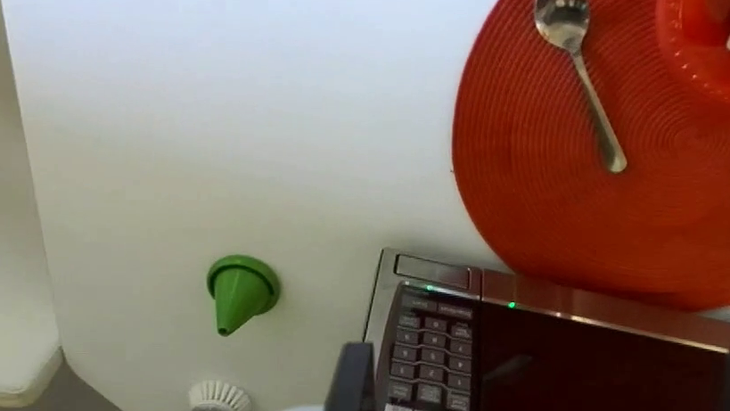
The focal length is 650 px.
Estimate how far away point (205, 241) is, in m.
0.611
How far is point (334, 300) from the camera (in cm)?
64.5
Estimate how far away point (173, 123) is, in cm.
53.9
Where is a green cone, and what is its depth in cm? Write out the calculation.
Location: (244, 285)
Edge pixels: (220, 259), (254, 315)
Apparent size = sqrt((254 - 220)^2 + (315 - 259)^2) = 66 px
Real size: about 6.5 cm
Depth = focal length * real size / apparent size = 650 * 6.5 / 66 = 64.0 cm
